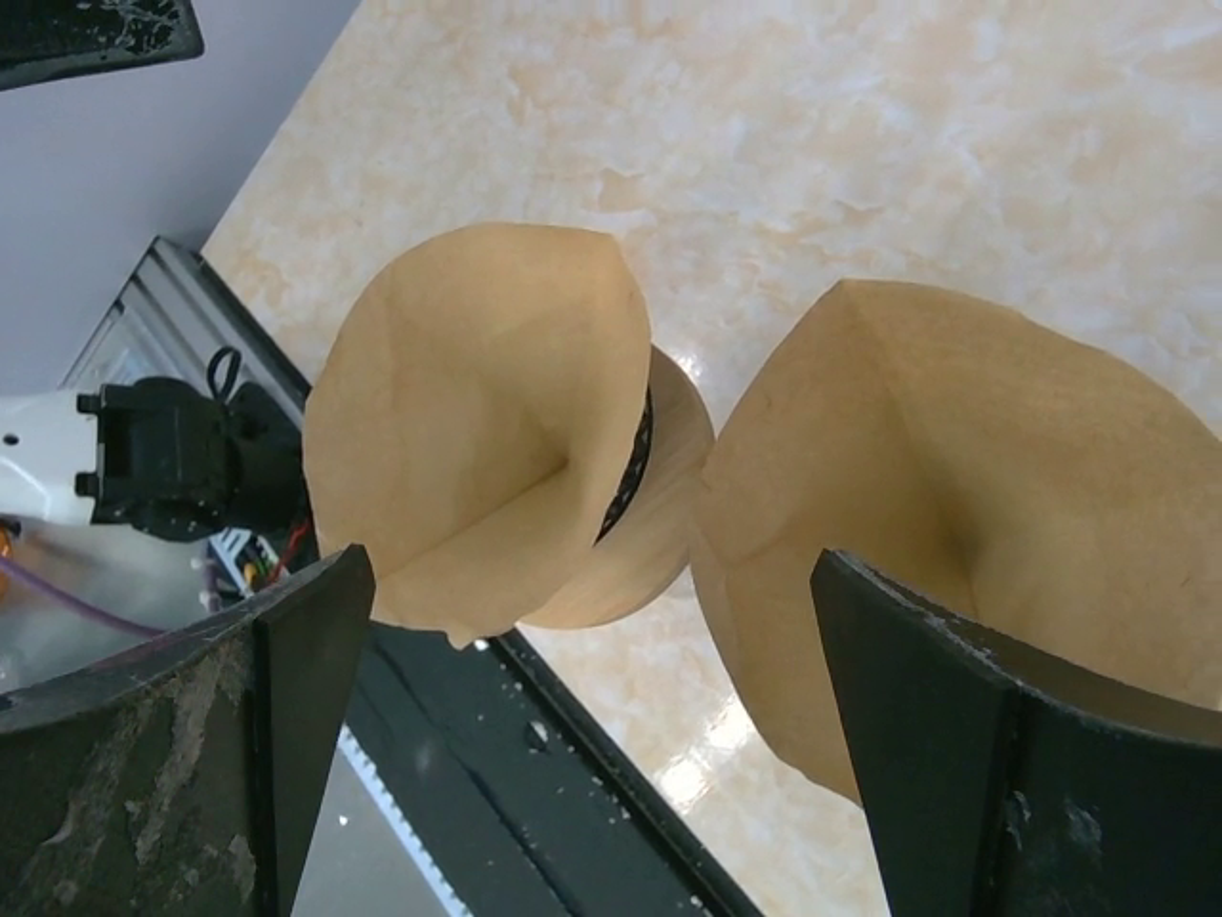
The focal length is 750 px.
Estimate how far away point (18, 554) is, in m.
0.69
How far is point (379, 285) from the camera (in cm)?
21.4
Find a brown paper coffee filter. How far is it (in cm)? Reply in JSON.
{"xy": [472, 411], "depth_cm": 24.1}
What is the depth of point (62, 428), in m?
0.39
